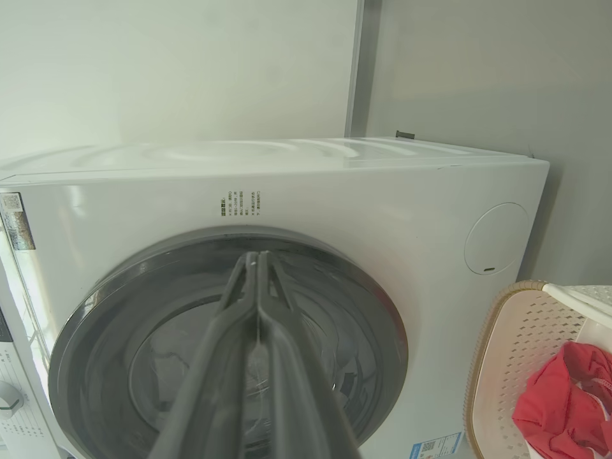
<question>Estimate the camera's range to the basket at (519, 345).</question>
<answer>approximately 0.433 m</answer>
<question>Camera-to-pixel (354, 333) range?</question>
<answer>approximately 0.450 m</answer>
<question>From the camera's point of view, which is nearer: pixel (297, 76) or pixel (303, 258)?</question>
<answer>pixel (303, 258)</answer>
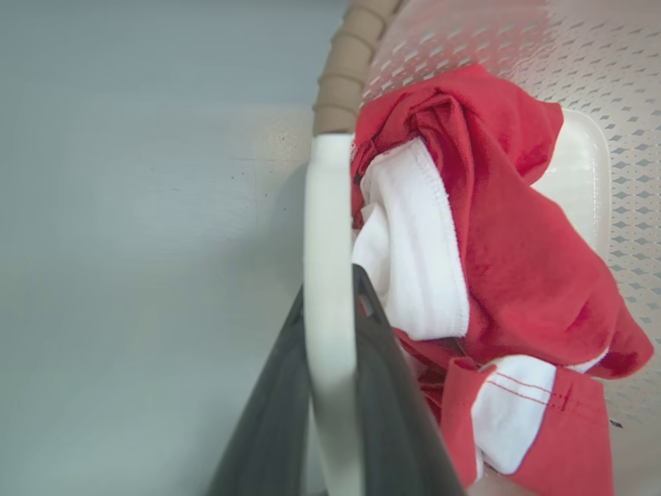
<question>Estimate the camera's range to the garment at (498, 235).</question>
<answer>approximately 0.134 m</answer>
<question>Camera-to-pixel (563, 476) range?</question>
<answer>approximately 0.133 m</answer>
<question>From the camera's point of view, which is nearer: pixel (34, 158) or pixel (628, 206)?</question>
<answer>pixel (34, 158)</answer>
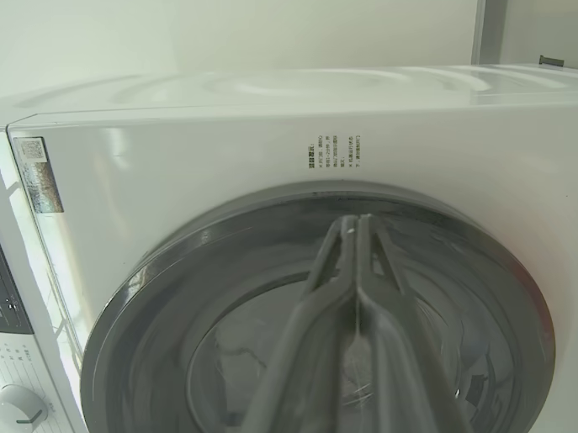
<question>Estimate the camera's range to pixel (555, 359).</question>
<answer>approximately 0.456 m</answer>
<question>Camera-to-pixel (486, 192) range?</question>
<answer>approximately 0.385 m</answer>
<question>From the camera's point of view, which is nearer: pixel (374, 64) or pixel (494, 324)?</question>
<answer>pixel (494, 324)</answer>
